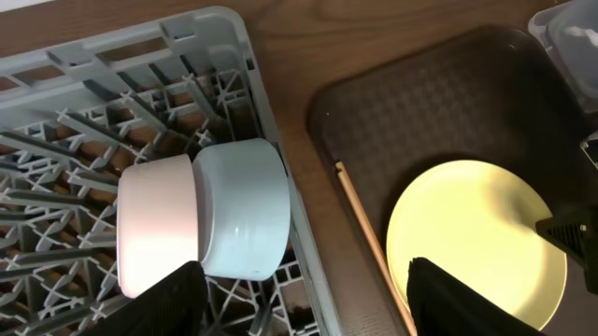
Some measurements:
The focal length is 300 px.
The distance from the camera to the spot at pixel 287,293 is 0.30 meters.
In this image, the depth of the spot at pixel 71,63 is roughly 0.27 meters.
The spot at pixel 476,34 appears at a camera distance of 0.38 meters.
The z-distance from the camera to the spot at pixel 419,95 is 0.36 meters.
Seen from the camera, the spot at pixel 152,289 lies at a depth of 0.07 meters.
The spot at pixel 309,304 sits 0.31 meters from the camera.
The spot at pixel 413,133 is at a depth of 0.35 meters.
